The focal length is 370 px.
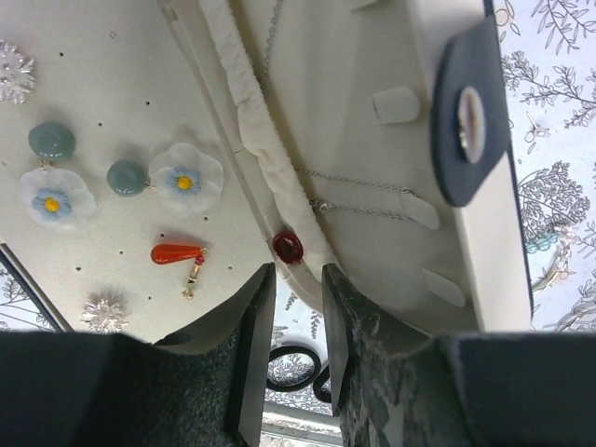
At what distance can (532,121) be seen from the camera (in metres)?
0.197

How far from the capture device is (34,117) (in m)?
0.136

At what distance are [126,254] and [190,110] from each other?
7.0 centimetres

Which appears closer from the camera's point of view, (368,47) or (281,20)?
(368,47)

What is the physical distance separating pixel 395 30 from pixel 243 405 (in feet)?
0.256

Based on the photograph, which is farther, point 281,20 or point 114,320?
point 114,320

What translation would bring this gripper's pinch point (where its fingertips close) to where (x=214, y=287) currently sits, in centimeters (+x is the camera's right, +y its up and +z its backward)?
(-4.0, -0.9, -2.2)

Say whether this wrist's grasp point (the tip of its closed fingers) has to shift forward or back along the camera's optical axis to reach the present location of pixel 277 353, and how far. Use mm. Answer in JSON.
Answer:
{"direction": "forward", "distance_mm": 75}

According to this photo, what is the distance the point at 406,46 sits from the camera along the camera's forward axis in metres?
0.072

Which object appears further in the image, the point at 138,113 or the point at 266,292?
the point at 138,113

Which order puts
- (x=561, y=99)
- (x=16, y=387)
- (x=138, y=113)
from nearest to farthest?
(x=16, y=387), (x=138, y=113), (x=561, y=99)

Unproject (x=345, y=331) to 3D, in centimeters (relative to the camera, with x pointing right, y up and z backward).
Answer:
(1.0, -2.4, -8.3)

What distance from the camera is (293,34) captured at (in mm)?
102

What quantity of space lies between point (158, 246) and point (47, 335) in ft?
0.416

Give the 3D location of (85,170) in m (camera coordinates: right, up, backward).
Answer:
(-0.087, 0.023, -0.145)

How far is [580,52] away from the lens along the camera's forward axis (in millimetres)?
187

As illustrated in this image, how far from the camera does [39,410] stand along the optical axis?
31 mm

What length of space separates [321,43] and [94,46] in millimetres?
91

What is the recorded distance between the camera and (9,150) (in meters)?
0.140

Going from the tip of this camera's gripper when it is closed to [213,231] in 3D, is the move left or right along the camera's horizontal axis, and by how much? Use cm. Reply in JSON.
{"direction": "left", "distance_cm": 3.8}

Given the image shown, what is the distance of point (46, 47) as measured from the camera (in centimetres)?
13.0

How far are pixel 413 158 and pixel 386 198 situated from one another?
1.9 centimetres

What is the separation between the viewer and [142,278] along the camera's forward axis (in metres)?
0.166

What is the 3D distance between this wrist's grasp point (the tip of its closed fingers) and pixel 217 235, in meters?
0.041

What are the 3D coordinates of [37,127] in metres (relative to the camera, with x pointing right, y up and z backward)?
(-0.099, 0.038, -0.135)

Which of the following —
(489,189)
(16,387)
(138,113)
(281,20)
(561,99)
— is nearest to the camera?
(16,387)
